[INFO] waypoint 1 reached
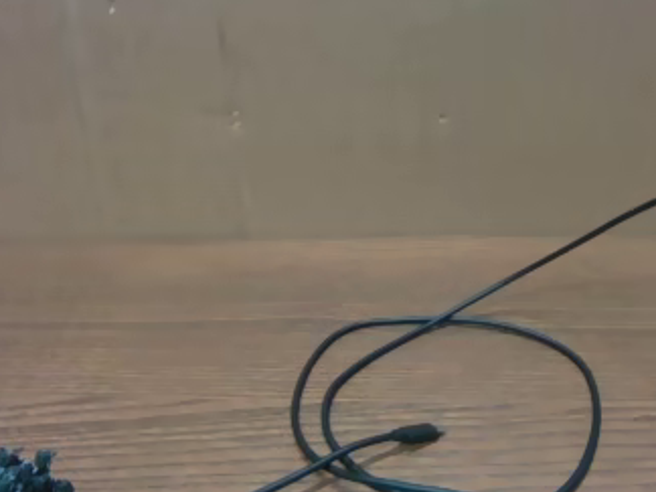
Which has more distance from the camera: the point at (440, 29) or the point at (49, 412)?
The point at (440, 29).

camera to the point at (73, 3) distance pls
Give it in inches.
23.7 inches.

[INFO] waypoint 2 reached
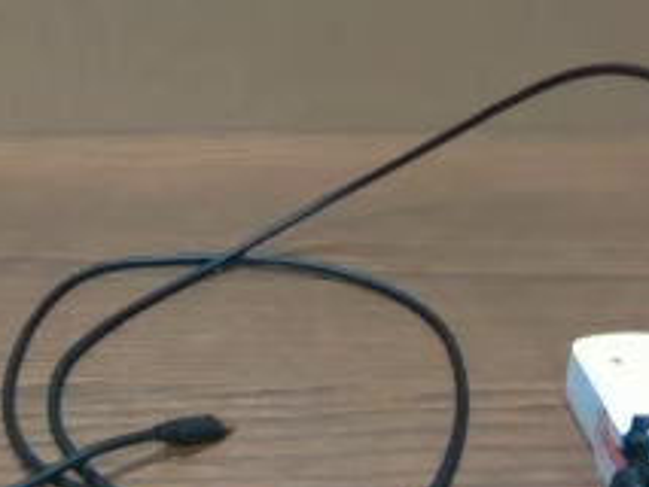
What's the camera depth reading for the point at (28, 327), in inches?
17.1 inches.

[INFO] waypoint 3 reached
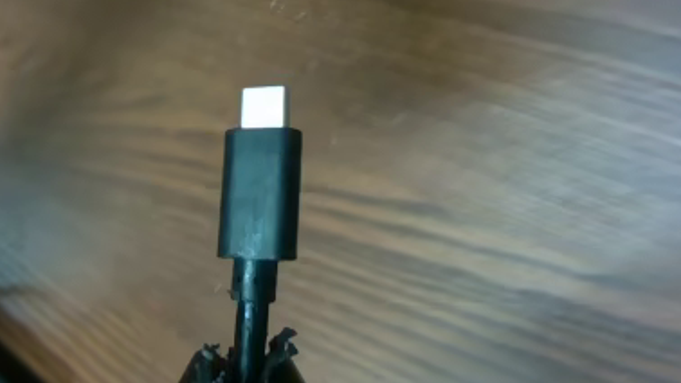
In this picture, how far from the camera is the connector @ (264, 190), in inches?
3.5 inches.

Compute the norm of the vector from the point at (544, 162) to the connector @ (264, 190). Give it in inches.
7.3 inches.

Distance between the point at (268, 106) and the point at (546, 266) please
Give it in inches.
7.2 inches.

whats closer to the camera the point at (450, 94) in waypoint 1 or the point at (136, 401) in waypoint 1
The point at (136, 401) in waypoint 1.

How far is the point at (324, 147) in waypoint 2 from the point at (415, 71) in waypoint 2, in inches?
3.0 inches.

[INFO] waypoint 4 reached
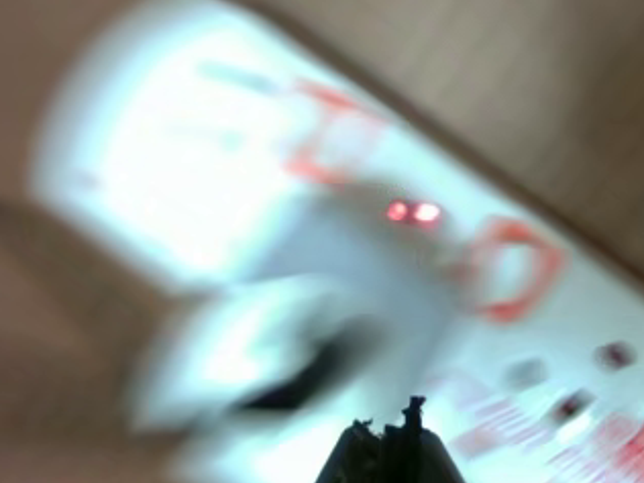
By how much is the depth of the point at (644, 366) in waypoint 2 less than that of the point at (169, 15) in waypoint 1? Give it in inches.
7.7 inches.

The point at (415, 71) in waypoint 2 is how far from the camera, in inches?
24.8 inches.

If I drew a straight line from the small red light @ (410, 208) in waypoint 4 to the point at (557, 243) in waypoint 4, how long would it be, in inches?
1.4 inches.

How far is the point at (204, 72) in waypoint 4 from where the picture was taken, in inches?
6.3 inches.

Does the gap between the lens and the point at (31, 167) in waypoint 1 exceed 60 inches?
No.

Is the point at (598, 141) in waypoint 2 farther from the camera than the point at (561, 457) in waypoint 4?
Yes.

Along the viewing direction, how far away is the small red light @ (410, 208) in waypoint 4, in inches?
6.0 inches.

